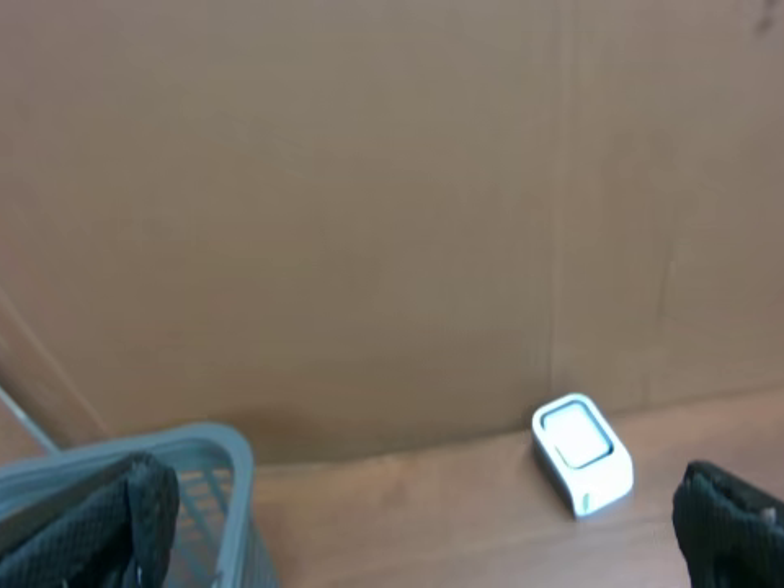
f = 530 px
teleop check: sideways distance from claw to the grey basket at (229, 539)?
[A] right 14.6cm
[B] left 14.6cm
B
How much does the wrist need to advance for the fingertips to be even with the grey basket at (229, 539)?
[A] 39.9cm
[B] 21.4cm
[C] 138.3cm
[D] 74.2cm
B
